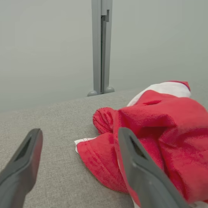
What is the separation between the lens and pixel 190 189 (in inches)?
5.16

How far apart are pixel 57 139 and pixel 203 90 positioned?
342 mm

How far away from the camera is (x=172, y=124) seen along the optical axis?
0.426ft

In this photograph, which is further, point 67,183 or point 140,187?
point 67,183

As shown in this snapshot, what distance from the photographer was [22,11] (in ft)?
1.72

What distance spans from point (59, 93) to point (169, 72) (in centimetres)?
45.9

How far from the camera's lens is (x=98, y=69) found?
2.295ft

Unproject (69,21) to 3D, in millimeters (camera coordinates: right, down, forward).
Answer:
(-103, -249, 586)

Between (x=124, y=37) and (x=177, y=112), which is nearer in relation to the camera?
(x=177, y=112)

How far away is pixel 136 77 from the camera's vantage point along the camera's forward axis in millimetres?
777

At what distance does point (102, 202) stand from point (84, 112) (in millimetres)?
183

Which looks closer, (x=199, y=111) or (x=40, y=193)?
(x=199, y=111)

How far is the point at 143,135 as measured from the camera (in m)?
0.15

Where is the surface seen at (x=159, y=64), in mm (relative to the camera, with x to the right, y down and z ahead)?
(216, -153, 787)

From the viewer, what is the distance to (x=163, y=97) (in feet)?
0.59

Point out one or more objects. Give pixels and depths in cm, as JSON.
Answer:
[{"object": "garment", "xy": [178, 143], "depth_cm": 13.7}]

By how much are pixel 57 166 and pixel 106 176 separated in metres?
0.07

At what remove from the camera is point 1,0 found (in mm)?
494
